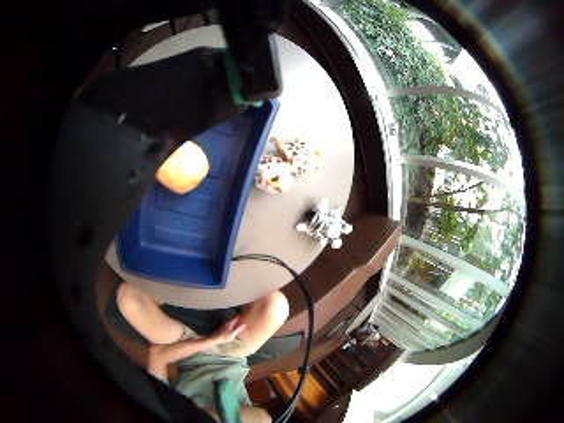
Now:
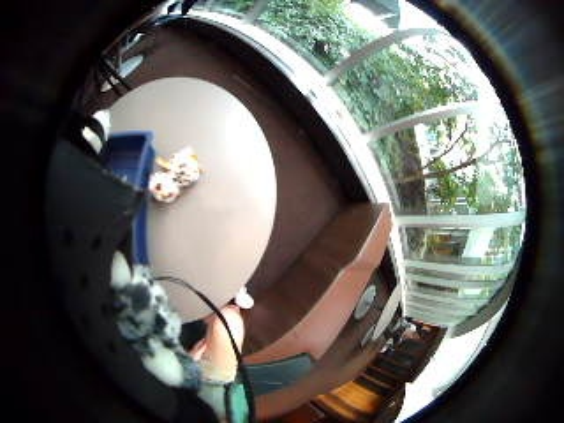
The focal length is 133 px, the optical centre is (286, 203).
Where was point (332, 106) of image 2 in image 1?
[388, 119]
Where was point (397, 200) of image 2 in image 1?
[404, 218]
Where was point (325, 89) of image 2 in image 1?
[386, 99]
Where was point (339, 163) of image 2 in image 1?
[374, 172]
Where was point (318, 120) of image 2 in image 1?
[373, 125]
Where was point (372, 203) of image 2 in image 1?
[388, 218]
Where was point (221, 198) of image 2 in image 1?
[312, 197]
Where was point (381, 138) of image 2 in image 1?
[416, 165]
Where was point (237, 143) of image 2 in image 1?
[336, 147]
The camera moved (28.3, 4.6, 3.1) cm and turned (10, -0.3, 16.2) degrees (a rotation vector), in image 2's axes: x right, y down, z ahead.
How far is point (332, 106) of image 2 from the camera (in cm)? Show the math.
Match in image 1: (388, 119)
Lens distortion: too large to triangulate
Depth by eye ≈ 93.5 cm
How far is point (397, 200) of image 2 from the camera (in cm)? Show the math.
Match in image 1: (404, 218)
Lens distortion: too large to triangulate
Depth by eye ≈ 131.7 cm
